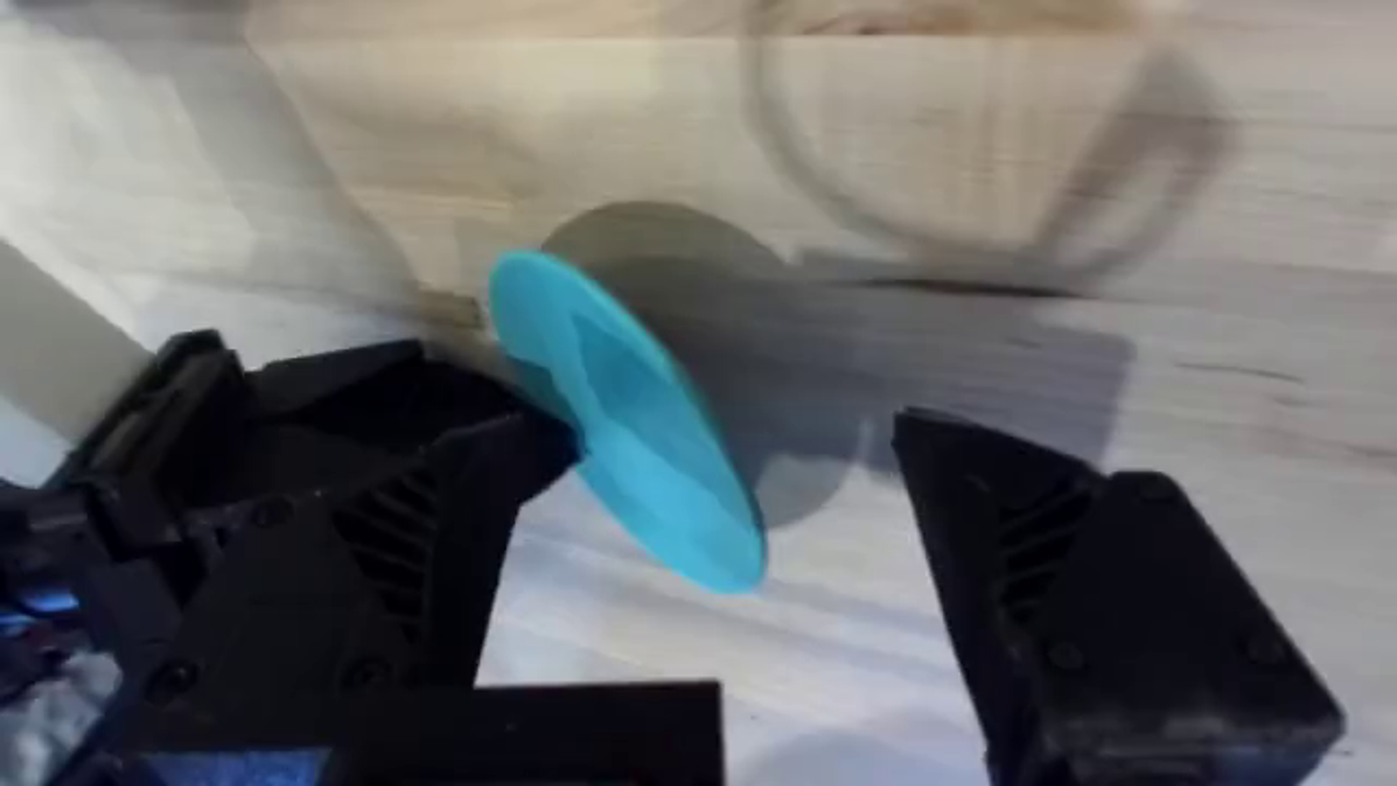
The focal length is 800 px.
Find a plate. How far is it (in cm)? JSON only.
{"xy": [636, 446], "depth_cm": 24.6}
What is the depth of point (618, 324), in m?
0.186
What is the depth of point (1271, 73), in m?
0.155
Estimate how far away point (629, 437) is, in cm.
24.7
